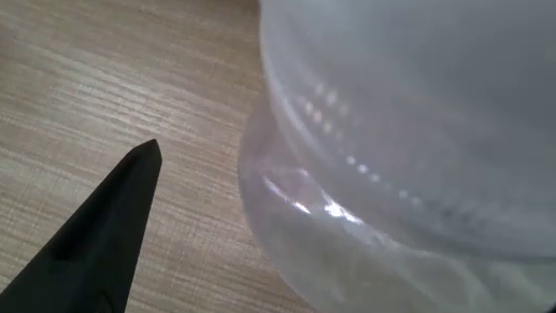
By my estimate, point (272,213) is 21.1 cm from the camera.
By my estimate, point (208,245) is 20.5 cm from the camera.
Of the two, point (40,223) and point (114,283), the farther is point (40,223).
Point (271,185) and point (208,245) are 5.2 cm apart.
